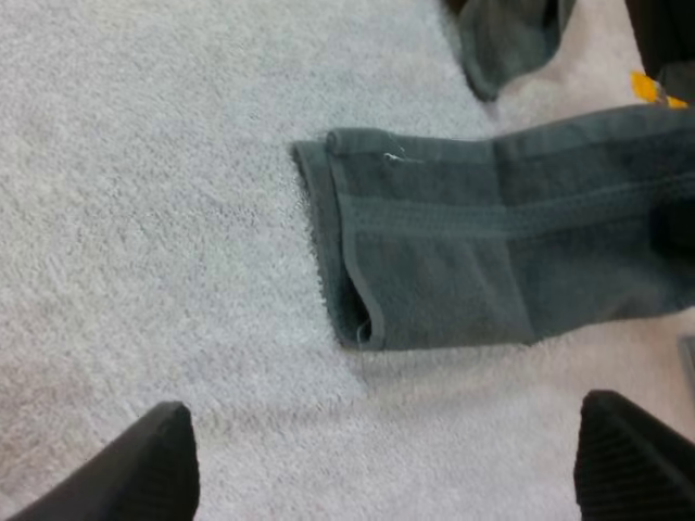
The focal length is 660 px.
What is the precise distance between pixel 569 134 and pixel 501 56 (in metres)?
0.090

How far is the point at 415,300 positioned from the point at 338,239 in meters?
0.059

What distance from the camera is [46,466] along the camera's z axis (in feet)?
0.819

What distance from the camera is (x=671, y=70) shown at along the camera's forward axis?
4.078ft

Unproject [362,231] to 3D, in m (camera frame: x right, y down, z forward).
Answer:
(0.001, -0.023, 0.370)

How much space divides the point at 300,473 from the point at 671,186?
29.0 cm

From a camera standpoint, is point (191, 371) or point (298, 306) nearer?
point (191, 371)

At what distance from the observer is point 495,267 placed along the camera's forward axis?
1.401 ft

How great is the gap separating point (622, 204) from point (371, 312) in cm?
19.0

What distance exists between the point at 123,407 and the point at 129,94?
14.3 centimetres

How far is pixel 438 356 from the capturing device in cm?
38.9

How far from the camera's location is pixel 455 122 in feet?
1.484

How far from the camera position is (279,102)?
1.188 ft

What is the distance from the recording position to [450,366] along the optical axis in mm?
393

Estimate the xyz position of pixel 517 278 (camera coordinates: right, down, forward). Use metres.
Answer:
(0.103, 0.004, 0.436)

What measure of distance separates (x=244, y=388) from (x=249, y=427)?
0.018 metres

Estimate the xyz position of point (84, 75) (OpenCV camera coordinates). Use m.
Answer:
(-0.123, -0.088, 0.297)

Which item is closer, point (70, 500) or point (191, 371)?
point (70, 500)

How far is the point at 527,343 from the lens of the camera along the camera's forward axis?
43.9 centimetres

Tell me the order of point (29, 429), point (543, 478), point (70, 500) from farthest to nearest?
point (543, 478) > point (29, 429) > point (70, 500)

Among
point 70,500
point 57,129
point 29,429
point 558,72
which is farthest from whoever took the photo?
point 558,72

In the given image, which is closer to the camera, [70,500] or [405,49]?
[70,500]

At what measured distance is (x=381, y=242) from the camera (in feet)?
1.237
